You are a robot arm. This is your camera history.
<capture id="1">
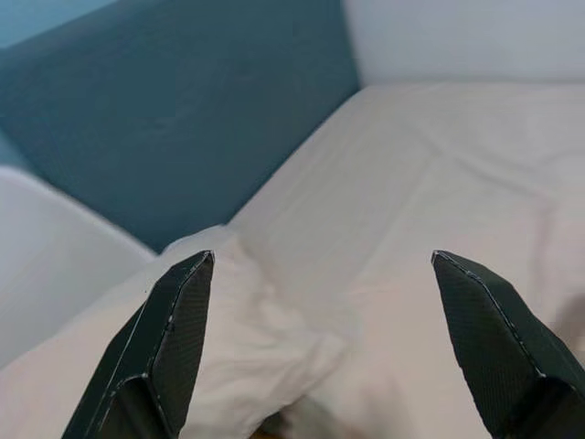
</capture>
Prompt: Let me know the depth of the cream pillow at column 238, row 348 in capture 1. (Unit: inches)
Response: around 19.5 inches

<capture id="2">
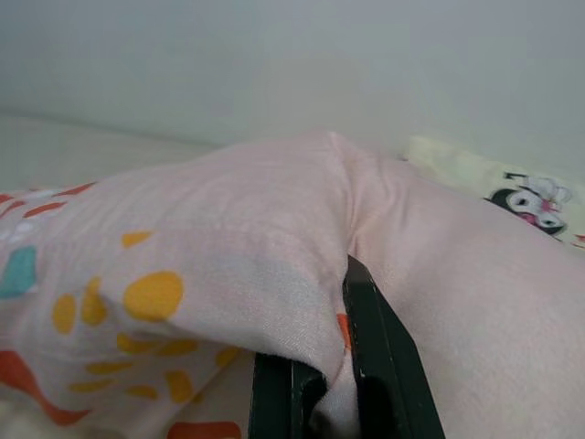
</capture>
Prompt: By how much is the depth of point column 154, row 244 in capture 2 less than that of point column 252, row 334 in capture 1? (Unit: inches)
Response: 16.9 inches

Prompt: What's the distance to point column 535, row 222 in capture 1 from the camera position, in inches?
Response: around 22.5 inches

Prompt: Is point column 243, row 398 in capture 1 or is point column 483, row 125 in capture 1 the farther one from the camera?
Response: point column 483, row 125 in capture 1

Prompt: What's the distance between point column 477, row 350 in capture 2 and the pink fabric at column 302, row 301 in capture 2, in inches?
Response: around 1.8 inches

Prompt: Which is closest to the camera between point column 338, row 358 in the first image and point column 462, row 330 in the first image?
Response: point column 462, row 330 in the first image

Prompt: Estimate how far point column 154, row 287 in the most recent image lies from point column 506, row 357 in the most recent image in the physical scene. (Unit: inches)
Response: around 3.0 inches

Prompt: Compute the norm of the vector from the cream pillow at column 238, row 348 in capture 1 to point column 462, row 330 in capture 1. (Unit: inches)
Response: around 17.5 inches

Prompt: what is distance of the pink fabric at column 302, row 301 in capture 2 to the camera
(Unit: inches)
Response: around 2.7 inches

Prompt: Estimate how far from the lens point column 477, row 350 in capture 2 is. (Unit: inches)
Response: around 3.3 inches

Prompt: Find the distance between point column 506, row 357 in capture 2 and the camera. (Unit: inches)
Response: around 3.2 inches

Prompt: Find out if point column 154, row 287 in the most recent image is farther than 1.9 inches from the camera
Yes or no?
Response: yes

